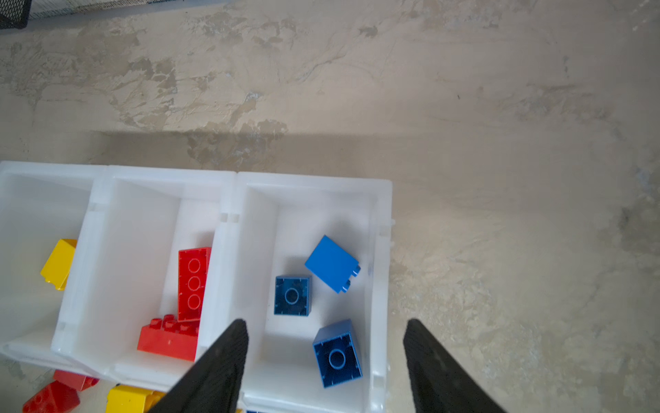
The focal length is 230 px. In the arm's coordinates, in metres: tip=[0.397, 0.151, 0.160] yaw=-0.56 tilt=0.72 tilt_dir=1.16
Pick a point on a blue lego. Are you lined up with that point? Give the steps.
Blue lego: at (331, 263)
Going straight down, the gripper lands at: (346, 297)
Offset right in the picture ~ -0.011 m
Offset up in the picture ~ 0.030 m
Picture right, in the arm's axes = (cos(yaw), sin(yaw)) = (cos(-0.56), sin(-0.56)) = (0.847, -0.531)
Picture up, in the arm's axes = (-sin(yaw), cos(yaw)) = (0.531, 0.847)
Move = offset right * picture right + offset up * picture up = -0.011 * (0.847, -0.531) + 0.030 * (0.531, 0.847) = (0.007, 0.031) m
Target = tip + move = (0.397, 0.151) + (0.007, 0.031) = (0.404, 0.182) m
Distance to move = sqrt(0.007**2 + 0.031**2) = 0.032 m
Lined up (within 0.02 m)? 0.032 >= 0.02, so no
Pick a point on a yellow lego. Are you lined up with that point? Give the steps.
Yellow lego: at (56, 268)
Going straight down, the gripper lands at: (346, 297)
Offset right in the picture ~ -0.303 m
Offset up in the picture ~ 0.022 m
Picture right, in the arm's axes = (cos(yaw), sin(yaw)) = (cos(-0.56), sin(-0.56)) = (0.847, -0.531)
Picture up, in the arm's axes = (-sin(yaw), cos(yaw)) = (0.531, 0.847)
Move = offset right * picture right + offset up * picture up = -0.303 * (0.847, -0.531) + 0.022 * (0.531, 0.847) = (-0.245, 0.180) m
Target = tip + move = (0.397, 0.151) + (-0.245, 0.180) = (0.152, 0.331) m
Distance to move = sqrt((-0.245)**2 + 0.180**2) = 0.304 m
Lined up (within 0.02 m)? 0.304 >= 0.02, so no
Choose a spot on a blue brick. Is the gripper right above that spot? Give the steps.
Blue brick: at (292, 287)
Going straight down, the gripper lands at: (346, 297)
Offset right in the picture ~ -0.050 m
Offset up in the picture ~ 0.009 m
Picture right, in the arm's axes = (cos(yaw), sin(yaw)) = (cos(-0.56), sin(-0.56)) = (0.847, -0.531)
Picture up, in the arm's axes = (-sin(yaw), cos(yaw)) = (0.531, 0.847)
Move = offset right * picture right + offset up * picture up = -0.050 * (0.847, -0.531) + 0.009 * (0.531, 0.847) = (-0.038, 0.034) m
Target = tip + move = (0.397, 0.151) + (-0.038, 0.034) = (0.359, 0.185) m
Distance to move = sqrt((-0.038)**2 + 0.034**2) = 0.051 m
Lined up (within 0.02 m)? 0.051 >= 0.02, so no
